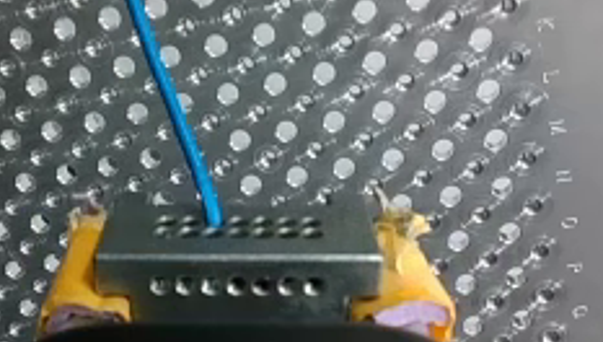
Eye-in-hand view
Q: Let me know the depth of point (x=459, y=84). Tell me briefly.
A: Point (x=459, y=84) has a depth from the camera of 30.9 centimeters.
Q: Estimate depth: point (x=575, y=112). Tell me briefly.
A: In this image, the depth of point (x=575, y=112) is roughly 30.9 centimeters.
Q: I need to know: is point (x=104, y=76) over 20 centimeters from the camera?
A: yes
Q: What's the distance to point (x=513, y=340) from the camera position? Tell me briefly.
A: The distance from the camera to point (x=513, y=340) is 34.1 centimeters.
Q: I want to know how far point (x=291, y=193) is from the camera. Tell me briefly.
A: In camera coordinates, point (x=291, y=193) has a depth of 33.1 centimeters.
